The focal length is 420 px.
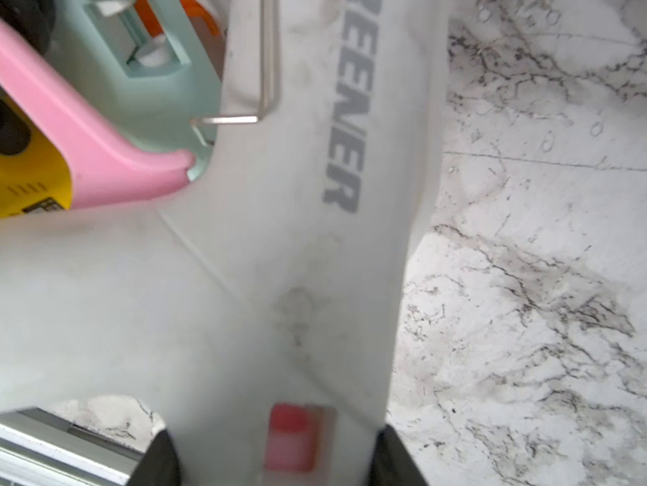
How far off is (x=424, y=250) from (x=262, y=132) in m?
0.154

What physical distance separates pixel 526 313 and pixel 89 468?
0.260 m

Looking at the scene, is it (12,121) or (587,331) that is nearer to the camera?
(12,121)

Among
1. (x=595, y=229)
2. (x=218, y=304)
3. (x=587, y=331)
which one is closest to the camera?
(x=218, y=304)

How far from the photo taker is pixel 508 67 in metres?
0.187

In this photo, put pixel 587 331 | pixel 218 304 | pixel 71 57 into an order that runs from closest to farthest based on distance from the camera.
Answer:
pixel 218 304 → pixel 71 57 → pixel 587 331

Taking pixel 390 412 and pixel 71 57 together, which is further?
pixel 390 412

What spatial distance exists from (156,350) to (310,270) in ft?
0.103

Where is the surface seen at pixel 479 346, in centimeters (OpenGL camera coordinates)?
(8.3, -5.2, -24.7)

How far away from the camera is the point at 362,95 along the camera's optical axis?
80 millimetres

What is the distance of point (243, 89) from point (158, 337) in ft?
0.150

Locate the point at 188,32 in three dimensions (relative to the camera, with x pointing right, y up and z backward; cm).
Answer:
(-4.0, 5.8, -11.6)

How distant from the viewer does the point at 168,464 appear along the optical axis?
81mm

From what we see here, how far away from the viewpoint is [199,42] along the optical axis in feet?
0.387

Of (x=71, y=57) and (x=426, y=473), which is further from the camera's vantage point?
(x=426, y=473)

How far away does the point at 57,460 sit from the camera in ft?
0.769

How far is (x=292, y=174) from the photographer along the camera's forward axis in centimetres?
7.7

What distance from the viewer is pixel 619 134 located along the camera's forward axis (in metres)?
0.208

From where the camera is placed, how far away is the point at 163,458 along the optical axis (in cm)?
8.1

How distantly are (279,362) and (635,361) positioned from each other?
0.266 meters

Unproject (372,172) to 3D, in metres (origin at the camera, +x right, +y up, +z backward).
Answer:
(0.009, 0.013, -0.082)

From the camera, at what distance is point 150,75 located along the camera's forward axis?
0.113 m

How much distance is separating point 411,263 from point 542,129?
0.266 ft
